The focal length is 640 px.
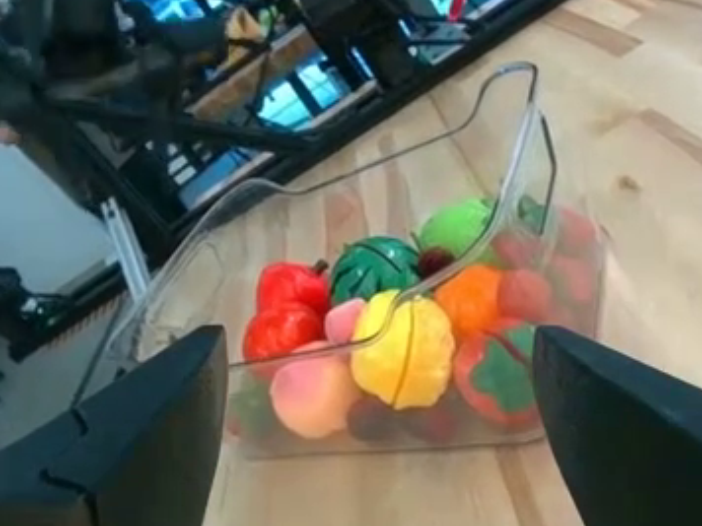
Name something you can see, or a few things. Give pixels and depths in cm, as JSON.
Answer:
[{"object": "tupperware", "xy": [379, 314], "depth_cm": 30.7}]

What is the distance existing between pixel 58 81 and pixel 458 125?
34.1 cm

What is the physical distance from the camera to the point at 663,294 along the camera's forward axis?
30.3 cm

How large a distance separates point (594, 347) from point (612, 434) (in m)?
0.02

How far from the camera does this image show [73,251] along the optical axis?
11.335 feet

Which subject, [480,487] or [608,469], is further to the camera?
[480,487]

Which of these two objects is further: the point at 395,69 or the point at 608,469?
the point at 395,69

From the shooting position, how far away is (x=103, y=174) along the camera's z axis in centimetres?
74.9

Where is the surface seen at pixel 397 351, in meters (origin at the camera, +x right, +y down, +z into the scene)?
(0.021, 0.040, 0.291)

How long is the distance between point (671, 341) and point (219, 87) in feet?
5.09

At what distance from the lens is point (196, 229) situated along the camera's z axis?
0.79 meters

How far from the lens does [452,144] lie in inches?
22.47

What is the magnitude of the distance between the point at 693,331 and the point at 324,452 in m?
0.20

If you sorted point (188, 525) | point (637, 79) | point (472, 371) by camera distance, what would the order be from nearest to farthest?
point (188, 525) < point (472, 371) < point (637, 79)

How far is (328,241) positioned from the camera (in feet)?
1.86

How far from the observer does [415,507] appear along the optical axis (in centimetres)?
29.4

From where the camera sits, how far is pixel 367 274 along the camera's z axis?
358 mm

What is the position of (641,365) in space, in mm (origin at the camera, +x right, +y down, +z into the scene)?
(41, 14, 90)
